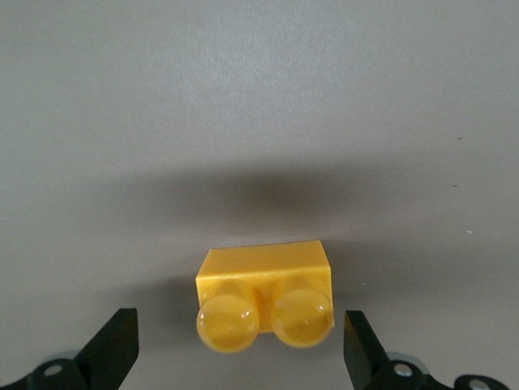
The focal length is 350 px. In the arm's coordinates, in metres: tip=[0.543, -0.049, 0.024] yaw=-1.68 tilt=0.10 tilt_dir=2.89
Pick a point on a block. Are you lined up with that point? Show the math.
Block: pixel (263, 288)
Where the gripper would land: (242, 318)
Offset right in the picture: about 0.010 m
Offset up in the picture: about 0.013 m
Picture right, in the arm's axes = (cos(yaw), sin(yaw)) = (cos(-1.68), sin(-1.68)) = (-0.109, -0.994)
Picture up, in the arm's axes = (-sin(yaw), cos(yaw)) = (0.994, -0.109)
Move = offset right * picture right + offset up * picture up = 0.010 * (-0.109, -0.994) + 0.013 * (0.994, -0.109) = (0.012, -0.011) m
New position = tip + move = (0.543, -0.049) + (0.012, -0.011) = (0.555, -0.060) m
Distance to move = sqrt(0.012^2 + (-0.011)^2) = 0.016 m
Lined up (within 0.02 m)? 0.016 < 0.02, so yes
